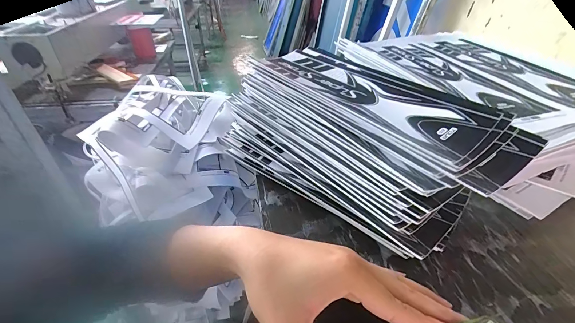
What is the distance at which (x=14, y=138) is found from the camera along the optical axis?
681mm

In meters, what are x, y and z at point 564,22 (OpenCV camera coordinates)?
(0.783, -0.392, 0.798)

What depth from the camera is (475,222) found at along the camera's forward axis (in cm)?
30.7

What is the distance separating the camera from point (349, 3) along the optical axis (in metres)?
1.51

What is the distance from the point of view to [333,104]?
28.6 cm

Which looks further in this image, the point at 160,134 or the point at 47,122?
the point at 47,122

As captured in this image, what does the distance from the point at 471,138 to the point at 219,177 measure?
0.40m

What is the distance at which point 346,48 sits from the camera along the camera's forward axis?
481mm

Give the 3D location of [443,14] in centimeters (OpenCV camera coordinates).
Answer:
(64.5, -60.9, 117.0)

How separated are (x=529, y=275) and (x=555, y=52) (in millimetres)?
912

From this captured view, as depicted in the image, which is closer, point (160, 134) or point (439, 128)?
point (439, 128)

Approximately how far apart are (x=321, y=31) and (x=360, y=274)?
6.617ft

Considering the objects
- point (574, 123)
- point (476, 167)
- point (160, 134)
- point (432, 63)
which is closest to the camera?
point (476, 167)

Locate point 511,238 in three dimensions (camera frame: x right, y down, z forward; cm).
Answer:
(22.8, 7.9, 28.9)

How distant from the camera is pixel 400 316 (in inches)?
7.57

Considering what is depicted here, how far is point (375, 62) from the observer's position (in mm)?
458

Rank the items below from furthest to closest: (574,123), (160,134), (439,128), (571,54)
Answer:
(571,54), (160,134), (574,123), (439,128)

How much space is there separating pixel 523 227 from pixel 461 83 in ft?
0.59

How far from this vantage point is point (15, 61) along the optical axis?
1.15 meters

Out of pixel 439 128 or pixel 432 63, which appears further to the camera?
pixel 432 63

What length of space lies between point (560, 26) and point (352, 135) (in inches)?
38.00

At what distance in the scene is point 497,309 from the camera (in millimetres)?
233

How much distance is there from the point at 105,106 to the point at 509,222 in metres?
1.50
